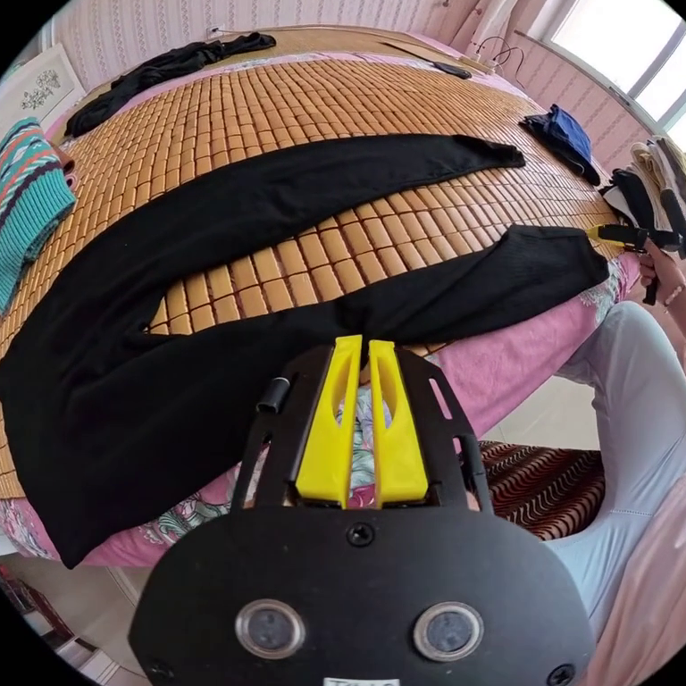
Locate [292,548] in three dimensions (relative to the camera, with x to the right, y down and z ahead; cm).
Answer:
(-1.2, 4.5, 4.4)

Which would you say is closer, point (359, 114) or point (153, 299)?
point (153, 299)

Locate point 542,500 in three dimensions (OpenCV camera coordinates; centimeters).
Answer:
(26.1, 21.7, 22.8)

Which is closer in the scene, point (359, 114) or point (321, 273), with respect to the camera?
point (321, 273)

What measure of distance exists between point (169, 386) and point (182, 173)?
0.807 ft

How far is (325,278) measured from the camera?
203mm

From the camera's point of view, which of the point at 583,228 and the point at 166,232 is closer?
the point at 166,232

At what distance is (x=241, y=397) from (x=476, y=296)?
0.703ft

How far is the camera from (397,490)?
0.060 metres

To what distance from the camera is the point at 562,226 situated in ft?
0.889

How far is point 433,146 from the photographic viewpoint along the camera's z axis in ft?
0.911

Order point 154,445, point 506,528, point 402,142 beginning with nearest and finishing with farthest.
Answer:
point 506,528
point 154,445
point 402,142

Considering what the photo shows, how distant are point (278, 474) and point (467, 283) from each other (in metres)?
0.221

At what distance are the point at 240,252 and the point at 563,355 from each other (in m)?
0.368

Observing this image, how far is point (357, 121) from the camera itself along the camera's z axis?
0.285 metres

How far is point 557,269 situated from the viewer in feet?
0.778

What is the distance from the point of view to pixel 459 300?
0.206 metres

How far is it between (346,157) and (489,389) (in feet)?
0.959

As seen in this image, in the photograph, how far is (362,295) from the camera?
0.642 ft

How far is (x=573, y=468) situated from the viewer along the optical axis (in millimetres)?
245

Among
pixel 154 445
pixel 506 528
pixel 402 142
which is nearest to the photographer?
pixel 506 528

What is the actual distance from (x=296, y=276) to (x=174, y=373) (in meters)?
0.120

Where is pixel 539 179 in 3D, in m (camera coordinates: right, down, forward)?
(0.348, -0.296, 0.303)
